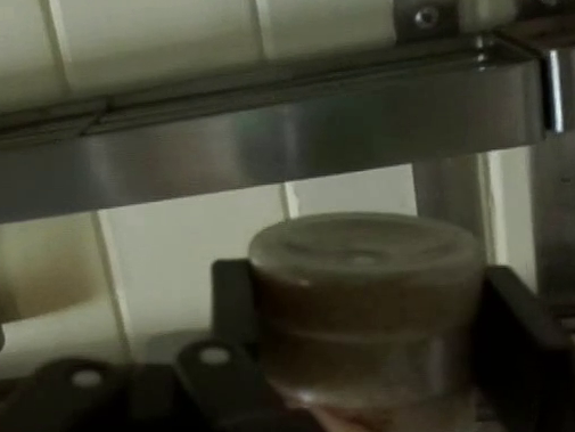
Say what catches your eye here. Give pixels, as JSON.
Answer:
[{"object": "clear spice jar", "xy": [369, 262]}]

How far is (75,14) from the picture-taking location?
1.076ft

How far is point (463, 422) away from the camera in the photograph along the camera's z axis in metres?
0.166

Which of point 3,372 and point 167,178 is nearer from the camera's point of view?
point 167,178

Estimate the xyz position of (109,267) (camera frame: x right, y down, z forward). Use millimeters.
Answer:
(-79, 23, 365)

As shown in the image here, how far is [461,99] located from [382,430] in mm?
135

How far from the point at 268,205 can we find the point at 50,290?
0.106m

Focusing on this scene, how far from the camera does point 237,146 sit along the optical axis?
27.0 centimetres

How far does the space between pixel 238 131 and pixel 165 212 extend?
96 millimetres

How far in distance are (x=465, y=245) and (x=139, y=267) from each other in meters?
0.221

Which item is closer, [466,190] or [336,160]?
[336,160]

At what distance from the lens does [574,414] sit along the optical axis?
121 millimetres

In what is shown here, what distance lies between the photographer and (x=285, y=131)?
26.8 centimetres

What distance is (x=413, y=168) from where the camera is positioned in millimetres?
347

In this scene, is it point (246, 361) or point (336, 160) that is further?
point (336, 160)

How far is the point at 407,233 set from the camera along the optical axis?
0.174m

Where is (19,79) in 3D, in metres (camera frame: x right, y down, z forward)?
(-0.111, -0.057, 0.336)

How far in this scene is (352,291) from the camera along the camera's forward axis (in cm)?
15.3
